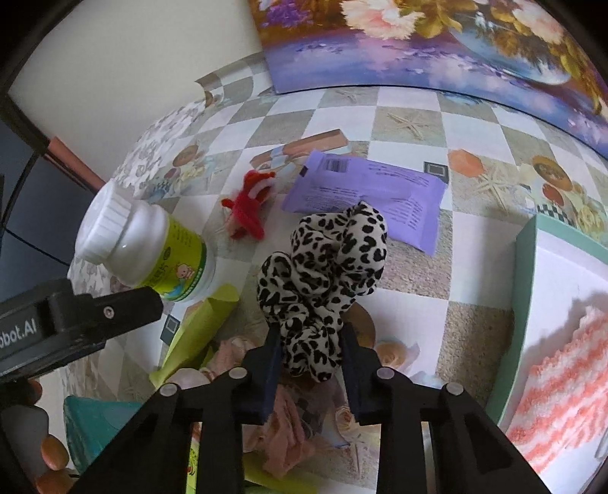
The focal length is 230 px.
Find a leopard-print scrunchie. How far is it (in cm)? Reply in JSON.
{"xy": [323, 274], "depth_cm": 11.1}
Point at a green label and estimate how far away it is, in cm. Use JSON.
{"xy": [179, 258], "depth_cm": 13.6}
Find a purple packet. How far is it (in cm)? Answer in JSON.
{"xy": [372, 193], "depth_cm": 14.0}
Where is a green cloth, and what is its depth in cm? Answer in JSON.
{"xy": [198, 330], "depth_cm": 11.0}
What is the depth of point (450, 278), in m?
0.120
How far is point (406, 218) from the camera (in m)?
0.127
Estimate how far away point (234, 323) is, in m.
0.153
